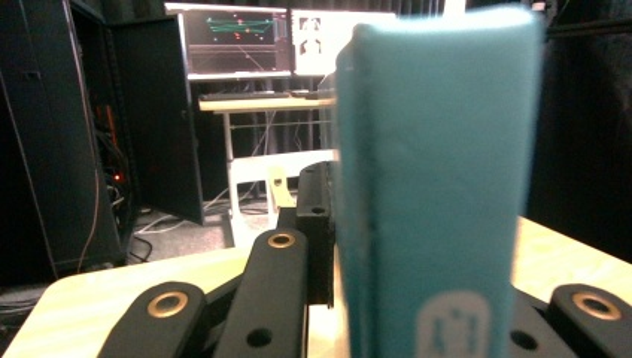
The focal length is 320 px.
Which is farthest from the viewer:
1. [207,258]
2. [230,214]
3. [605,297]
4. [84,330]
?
[230,214]

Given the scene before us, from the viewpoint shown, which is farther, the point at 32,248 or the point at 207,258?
the point at 32,248

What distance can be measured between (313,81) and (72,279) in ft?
5.670

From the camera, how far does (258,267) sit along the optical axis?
0.067m

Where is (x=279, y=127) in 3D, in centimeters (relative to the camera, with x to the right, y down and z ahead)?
(-24.0, -34.1, 212.3)

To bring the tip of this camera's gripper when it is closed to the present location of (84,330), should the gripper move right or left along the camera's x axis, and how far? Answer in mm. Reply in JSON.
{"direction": "left", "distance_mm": 271}

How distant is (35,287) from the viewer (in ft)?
4.005

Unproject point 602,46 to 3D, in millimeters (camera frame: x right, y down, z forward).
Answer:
(1010, -467, 1134)

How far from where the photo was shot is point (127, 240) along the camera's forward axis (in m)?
1.555

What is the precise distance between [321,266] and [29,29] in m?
1.492

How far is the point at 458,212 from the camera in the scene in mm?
44

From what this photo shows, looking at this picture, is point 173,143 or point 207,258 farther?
point 173,143

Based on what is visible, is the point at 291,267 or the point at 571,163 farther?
the point at 571,163

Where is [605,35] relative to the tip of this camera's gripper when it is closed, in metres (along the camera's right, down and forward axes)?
(0.944, -0.483, 0.947)

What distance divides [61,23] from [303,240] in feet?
4.698

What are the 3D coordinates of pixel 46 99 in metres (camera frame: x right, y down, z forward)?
(-0.967, -0.289, 1.153)

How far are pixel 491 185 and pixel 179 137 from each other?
171.8cm

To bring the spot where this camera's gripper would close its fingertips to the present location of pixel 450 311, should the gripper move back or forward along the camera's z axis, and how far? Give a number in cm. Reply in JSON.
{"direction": "back", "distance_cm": 6.6}

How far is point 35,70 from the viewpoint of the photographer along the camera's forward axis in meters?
1.125

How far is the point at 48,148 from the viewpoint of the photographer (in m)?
1.202

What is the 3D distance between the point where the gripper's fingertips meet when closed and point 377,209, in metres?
0.070

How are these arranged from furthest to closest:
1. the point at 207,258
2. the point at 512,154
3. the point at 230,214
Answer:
the point at 230,214, the point at 207,258, the point at 512,154

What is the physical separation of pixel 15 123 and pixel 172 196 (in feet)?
2.408

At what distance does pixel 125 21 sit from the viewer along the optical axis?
1.554 meters

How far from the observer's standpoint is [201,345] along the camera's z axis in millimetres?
60

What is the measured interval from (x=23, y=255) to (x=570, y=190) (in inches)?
79.90

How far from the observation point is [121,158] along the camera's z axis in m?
1.775
